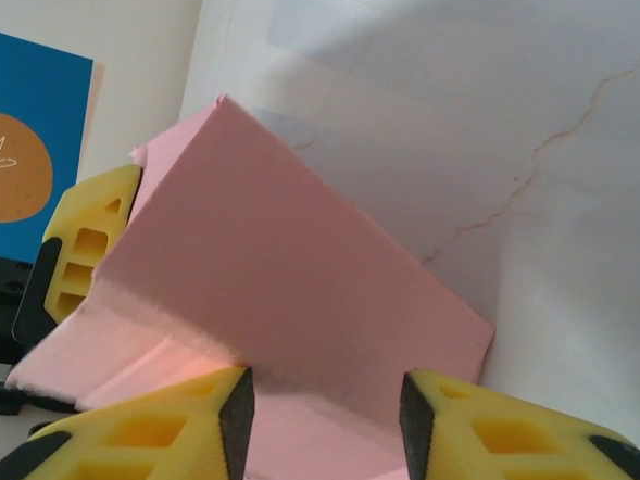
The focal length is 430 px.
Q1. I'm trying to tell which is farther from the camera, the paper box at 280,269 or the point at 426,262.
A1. The point at 426,262

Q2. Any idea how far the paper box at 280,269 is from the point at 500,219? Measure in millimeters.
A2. 74 mm

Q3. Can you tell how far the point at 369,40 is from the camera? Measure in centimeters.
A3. 20.5 cm

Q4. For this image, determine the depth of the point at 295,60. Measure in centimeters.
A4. 28.4 cm

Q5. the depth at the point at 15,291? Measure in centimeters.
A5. 18.3 cm

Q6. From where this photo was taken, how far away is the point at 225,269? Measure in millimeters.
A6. 85 mm

